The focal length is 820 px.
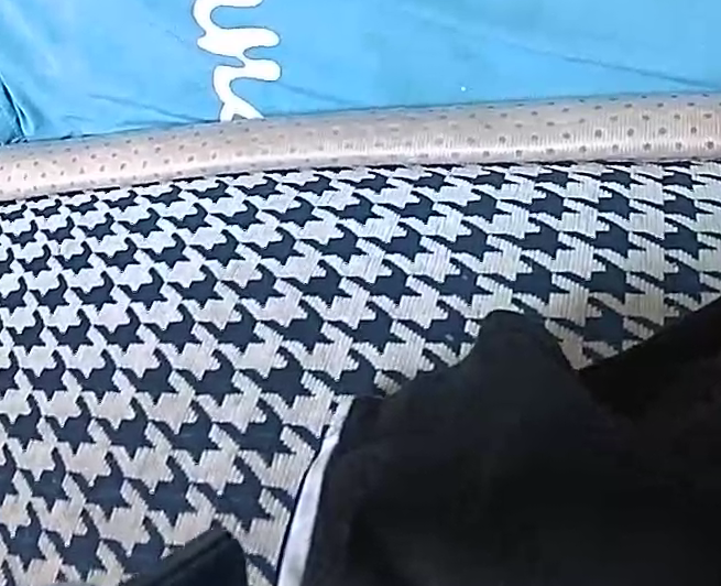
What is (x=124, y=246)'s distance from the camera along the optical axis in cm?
35.2

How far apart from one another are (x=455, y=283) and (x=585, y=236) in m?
0.050

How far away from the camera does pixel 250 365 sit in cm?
27.6

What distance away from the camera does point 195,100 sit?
1.319ft

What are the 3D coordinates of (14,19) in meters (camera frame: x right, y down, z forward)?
(-0.195, -0.150, 0.407)

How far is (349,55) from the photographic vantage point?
1.218 feet

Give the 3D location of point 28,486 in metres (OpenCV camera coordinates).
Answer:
(-0.117, 0.064, 0.263)

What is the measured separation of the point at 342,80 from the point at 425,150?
0.062 metres

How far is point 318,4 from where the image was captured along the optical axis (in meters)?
0.365

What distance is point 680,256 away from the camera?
0.872 feet

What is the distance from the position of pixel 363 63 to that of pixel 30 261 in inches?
7.10

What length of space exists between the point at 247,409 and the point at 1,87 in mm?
282

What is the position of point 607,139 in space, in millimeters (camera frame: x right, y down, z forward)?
(100, -64, 323)

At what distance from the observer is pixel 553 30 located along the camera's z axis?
340mm

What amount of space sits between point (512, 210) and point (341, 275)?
69 millimetres

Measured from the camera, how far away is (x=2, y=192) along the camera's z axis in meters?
0.421

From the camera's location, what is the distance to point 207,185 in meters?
0.378

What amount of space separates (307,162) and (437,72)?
0.233 feet
